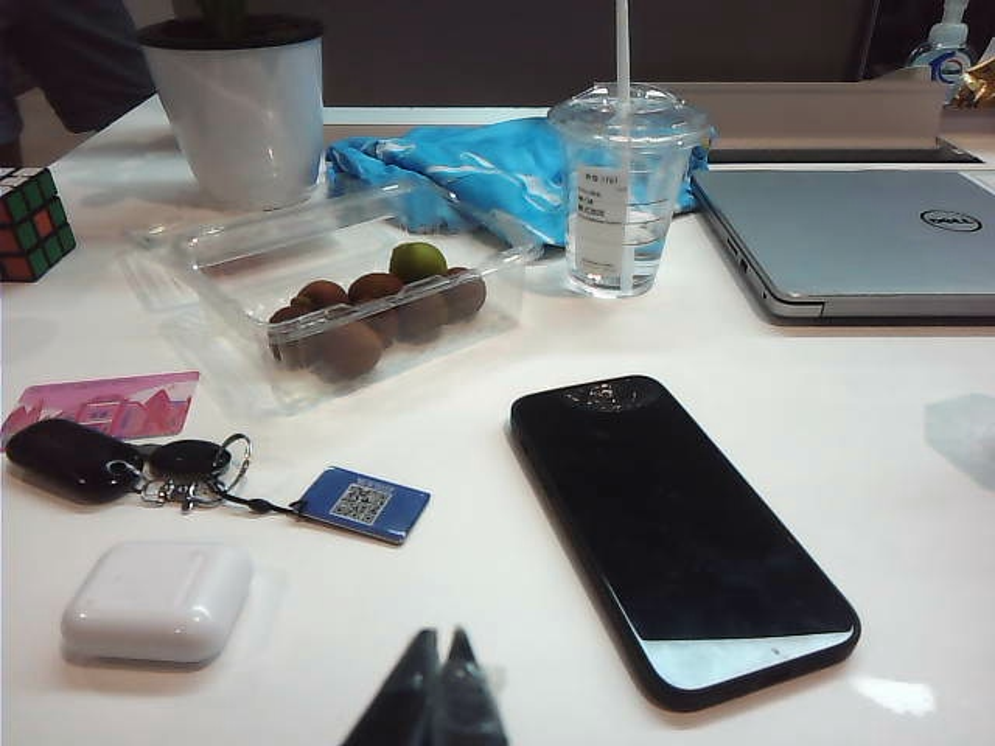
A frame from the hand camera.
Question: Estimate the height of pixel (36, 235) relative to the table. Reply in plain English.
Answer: Its height is 0.025 m.

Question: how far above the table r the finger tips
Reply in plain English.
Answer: I'd estimate 0.131 m.

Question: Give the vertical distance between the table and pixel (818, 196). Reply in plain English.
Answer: It's 0.021 m up.

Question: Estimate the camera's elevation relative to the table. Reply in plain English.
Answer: It's 0.217 m up.

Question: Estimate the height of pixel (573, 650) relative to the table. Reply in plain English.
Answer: It's 0.000 m up.

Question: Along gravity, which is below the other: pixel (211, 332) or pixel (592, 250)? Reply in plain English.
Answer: Pixel (211, 332) is lower.

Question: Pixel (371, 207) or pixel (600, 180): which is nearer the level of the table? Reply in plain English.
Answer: It's pixel (371, 207).

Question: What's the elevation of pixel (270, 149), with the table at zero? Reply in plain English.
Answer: Its height is 0.050 m.

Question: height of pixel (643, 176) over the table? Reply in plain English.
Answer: It's 0.082 m up.

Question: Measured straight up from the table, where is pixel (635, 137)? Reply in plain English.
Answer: It's 0.105 m up.

